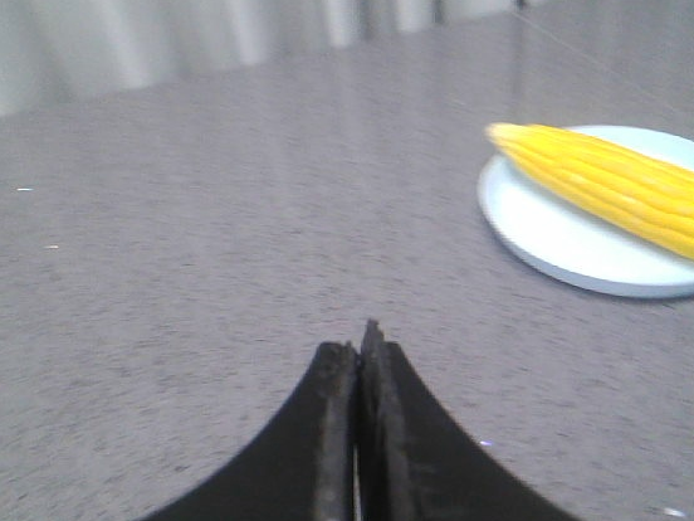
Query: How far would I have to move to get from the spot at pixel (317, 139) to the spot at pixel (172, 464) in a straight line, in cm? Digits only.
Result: 33.4
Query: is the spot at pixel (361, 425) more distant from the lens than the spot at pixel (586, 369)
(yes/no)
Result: no
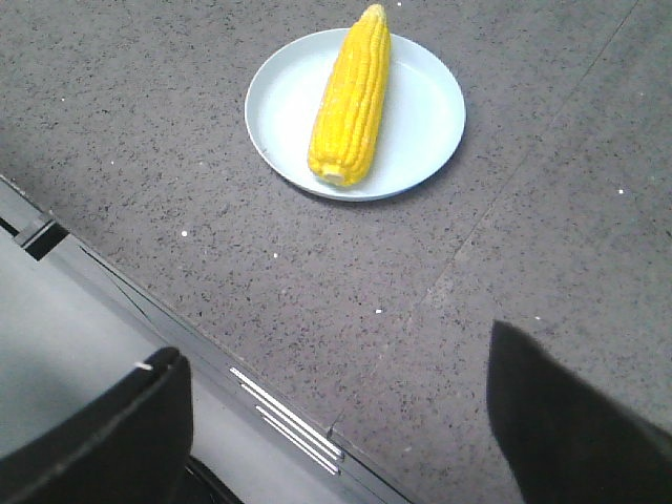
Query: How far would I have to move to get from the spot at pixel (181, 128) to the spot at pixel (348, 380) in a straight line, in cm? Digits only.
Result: 25.6
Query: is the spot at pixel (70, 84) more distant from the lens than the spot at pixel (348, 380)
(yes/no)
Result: yes
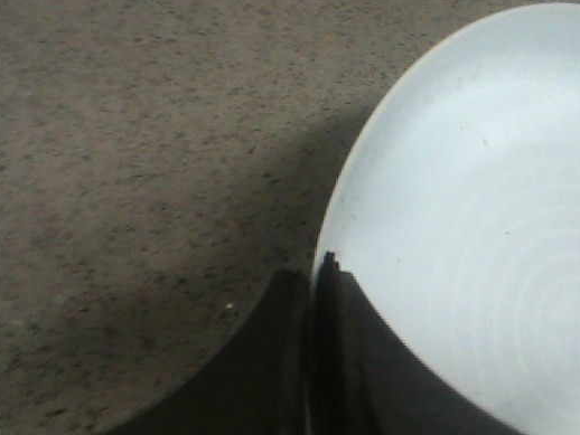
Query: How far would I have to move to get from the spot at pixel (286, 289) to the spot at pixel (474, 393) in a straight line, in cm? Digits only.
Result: 7.8
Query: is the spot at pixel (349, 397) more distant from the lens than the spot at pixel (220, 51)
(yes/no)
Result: no
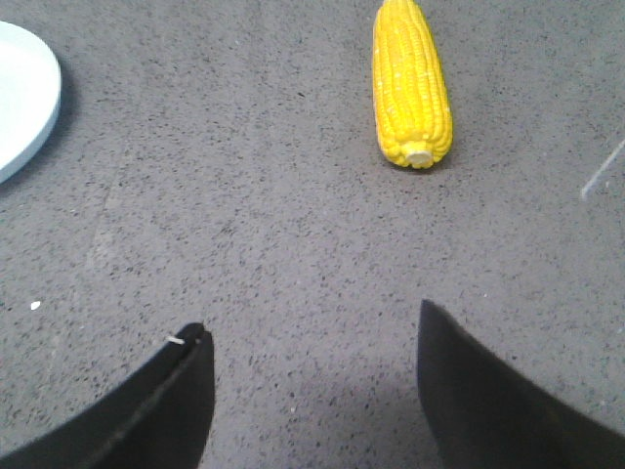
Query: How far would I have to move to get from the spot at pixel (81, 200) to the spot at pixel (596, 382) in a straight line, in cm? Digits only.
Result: 34.0
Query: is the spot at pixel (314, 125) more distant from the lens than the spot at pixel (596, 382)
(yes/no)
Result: yes
